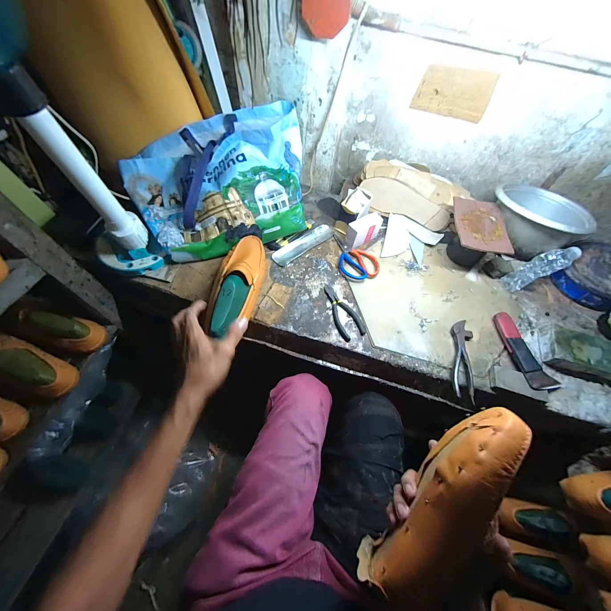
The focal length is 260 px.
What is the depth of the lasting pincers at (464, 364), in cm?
57.3
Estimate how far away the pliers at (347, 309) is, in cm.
62.3
